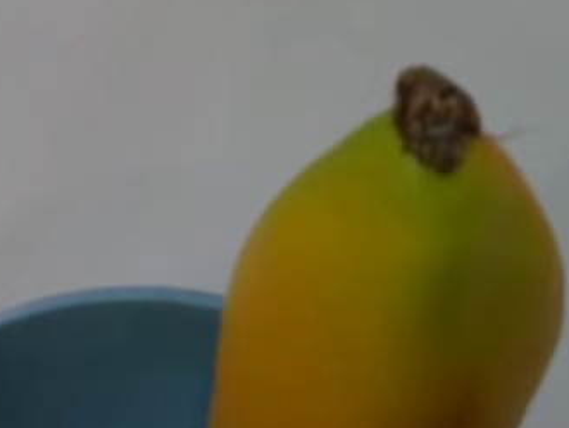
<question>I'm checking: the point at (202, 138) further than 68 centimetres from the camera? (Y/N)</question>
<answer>N</answer>
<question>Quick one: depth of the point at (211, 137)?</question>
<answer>The point at (211, 137) has a depth from the camera of 30.0 centimetres.</answer>
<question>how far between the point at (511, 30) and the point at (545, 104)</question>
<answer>The Euclidean distance from the point at (511, 30) to the point at (545, 104) measures 2.7 centimetres.</answer>
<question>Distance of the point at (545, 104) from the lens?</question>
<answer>The depth at the point at (545, 104) is 28.1 centimetres.</answer>
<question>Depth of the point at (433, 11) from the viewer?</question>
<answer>From the viewpoint of this photo, the point at (433, 11) is 30.3 centimetres away.</answer>
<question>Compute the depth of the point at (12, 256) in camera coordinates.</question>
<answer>Relative to the camera, the point at (12, 256) sits at a depth of 29.6 centimetres.</answer>
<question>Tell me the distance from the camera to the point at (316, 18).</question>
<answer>Looking through the camera, the point at (316, 18) is about 31.1 centimetres away.</answer>
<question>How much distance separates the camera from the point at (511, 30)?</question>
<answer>The point at (511, 30) appears at a camera distance of 29.4 centimetres.</answer>
